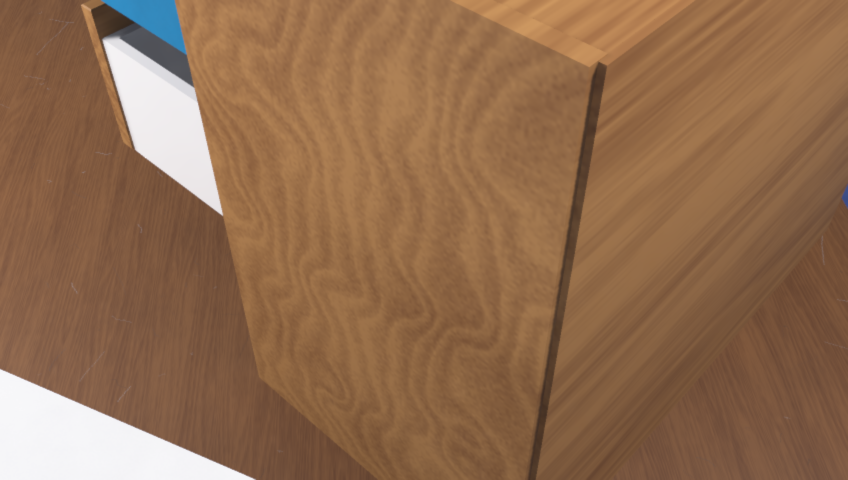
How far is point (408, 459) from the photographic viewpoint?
0.58 m

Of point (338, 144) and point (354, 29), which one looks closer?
point (354, 29)

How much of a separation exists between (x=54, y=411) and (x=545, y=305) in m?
0.23

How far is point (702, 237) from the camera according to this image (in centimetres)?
49.7

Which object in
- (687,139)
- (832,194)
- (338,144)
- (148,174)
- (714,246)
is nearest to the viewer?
(687,139)

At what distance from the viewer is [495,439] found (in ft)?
1.58

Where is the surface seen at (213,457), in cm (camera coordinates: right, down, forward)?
(-15.3, 15.9, 65.5)

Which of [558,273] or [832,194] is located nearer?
[558,273]

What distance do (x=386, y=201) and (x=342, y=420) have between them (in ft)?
0.82

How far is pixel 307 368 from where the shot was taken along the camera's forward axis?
24.45 inches

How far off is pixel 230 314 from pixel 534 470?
35.2 cm

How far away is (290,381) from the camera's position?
0.66 meters

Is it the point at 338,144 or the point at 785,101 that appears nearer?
the point at 338,144

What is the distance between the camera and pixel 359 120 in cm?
40.6

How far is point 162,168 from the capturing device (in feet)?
2.16

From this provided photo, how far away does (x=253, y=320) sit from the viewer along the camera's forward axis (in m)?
0.65

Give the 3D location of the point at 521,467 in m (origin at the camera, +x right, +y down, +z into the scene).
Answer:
(0.052, 0.121, 0.479)

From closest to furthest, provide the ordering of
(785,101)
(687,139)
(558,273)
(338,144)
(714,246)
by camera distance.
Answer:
1. (558,273)
2. (687,139)
3. (338,144)
4. (785,101)
5. (714,246)

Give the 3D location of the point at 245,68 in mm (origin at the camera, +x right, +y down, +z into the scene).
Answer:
(-90, -87, 454)

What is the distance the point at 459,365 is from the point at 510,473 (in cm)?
7.4

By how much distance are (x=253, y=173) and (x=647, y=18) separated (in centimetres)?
26.8

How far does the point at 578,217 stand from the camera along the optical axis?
1.135ft

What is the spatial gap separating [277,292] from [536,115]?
0.999 ft
